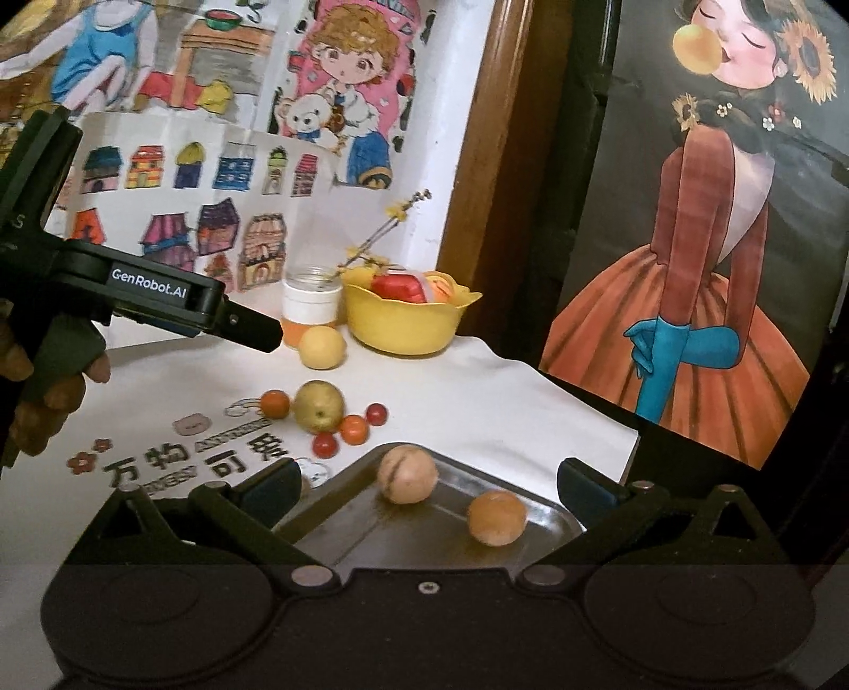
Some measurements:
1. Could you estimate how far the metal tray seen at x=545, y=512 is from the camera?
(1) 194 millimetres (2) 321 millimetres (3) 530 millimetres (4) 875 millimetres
2
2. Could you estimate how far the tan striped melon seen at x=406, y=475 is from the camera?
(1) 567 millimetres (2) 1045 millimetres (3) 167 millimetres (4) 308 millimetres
4
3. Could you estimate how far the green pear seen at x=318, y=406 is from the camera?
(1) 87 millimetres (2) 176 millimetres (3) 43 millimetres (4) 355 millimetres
4
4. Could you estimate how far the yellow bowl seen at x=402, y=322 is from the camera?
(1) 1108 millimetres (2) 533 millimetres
2
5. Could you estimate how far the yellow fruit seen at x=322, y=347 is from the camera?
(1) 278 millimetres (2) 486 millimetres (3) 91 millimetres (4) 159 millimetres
2
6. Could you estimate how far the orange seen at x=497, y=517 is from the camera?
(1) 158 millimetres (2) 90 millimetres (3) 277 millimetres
3
